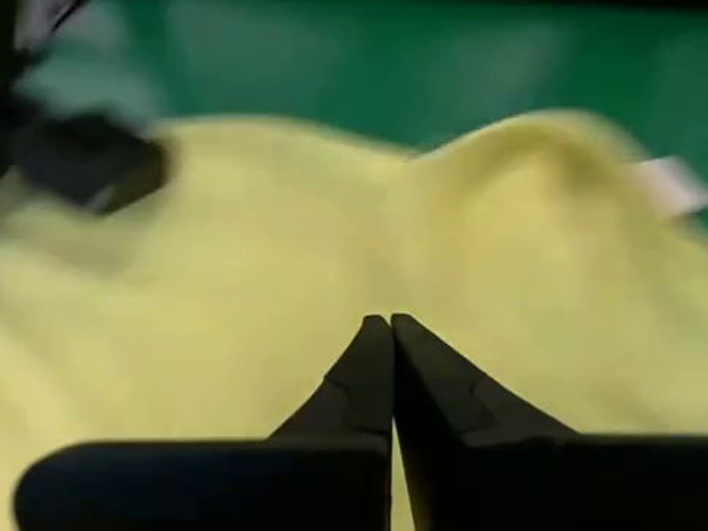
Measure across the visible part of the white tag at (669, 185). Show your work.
Physical size ≈ 3.2 cm
Edge pixels: (641, 162), (700, 209)
Size in pixels = √((700 − 641)² + (209 − 162)²) = 75 px
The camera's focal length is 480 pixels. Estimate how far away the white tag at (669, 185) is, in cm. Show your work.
Distance from the camera = focal length × physical size ÷ size in pixels = 480 × 3.2 ÷ 75 = 20.5 cm
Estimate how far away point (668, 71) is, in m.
0.257
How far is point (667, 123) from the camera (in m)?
0.235
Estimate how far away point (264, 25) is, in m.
0.322
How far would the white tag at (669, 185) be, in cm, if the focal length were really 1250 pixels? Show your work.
Distance from the camera = focal length × physical size ÷ size in pixels = 1250 × 3.2 ÷ 75 = 53.3 cm
